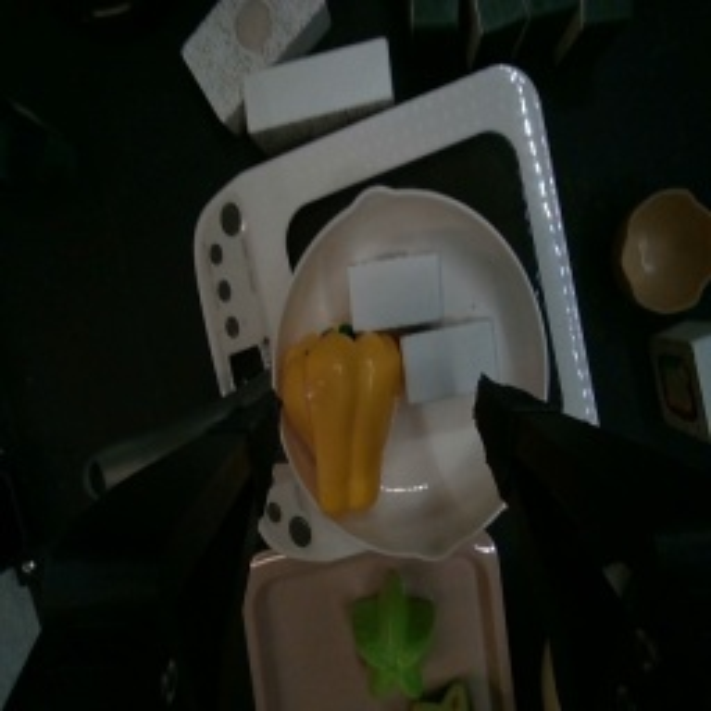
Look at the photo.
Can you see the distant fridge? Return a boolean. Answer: false
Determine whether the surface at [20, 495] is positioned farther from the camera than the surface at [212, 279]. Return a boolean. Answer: true
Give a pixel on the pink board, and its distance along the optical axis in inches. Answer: [331, 626], 10.2 inches
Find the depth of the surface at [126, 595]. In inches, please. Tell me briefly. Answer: Around 2.7 inches.
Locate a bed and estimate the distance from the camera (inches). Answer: I can't see the bed here.
